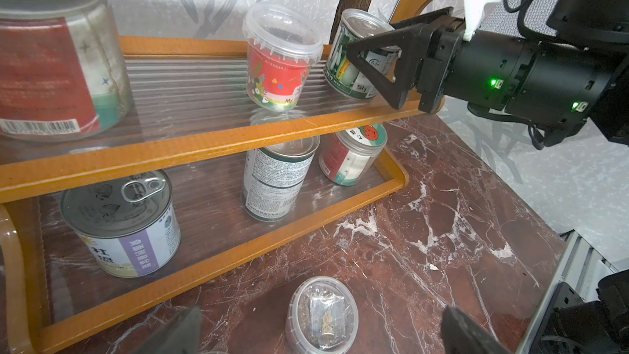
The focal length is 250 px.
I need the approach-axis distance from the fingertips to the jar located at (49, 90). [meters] About 0.079 m
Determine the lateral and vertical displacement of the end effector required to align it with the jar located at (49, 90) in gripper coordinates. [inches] Left by 5.8 in; up by 2.7 in
